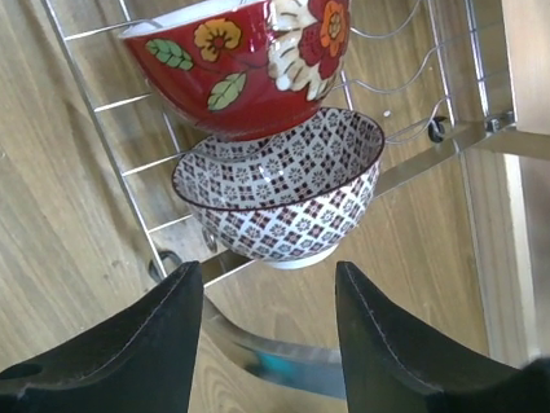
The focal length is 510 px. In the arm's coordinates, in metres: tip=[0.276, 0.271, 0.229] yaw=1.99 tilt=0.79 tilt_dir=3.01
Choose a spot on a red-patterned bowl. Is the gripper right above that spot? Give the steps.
Red-patterned bowl: at (249, 70)
Where the gripper would land: (126, 175)
Error right in the image ~ 0.028 m
Error up in the image ~ 0.061 m
Image right, in the arm's axes = (cos(yaw), sin(yaw)) = (cos(1.99), sin(1.99)) = (-0.407, 0.913)
Image up, in the arm's axes = (-sin(yaw), cos(yaw)) = (-0.913, -0.407)
Move = error right * image right + error up * image up = 0.028 * (-0.407, 0.913) + 0.061 * (-0.913, -0.407) = (-0.067, 0.001) m
New position = tip + move = (0.276, 0.271) + (-0.067, 0.001) = (0.209, 0.272) m
Distance to move = sqrt((-0.067)**2 + 0.001**2) = 0.067 m
Lined up (within 0.02 m)? 0.067 >= 0.02, so no
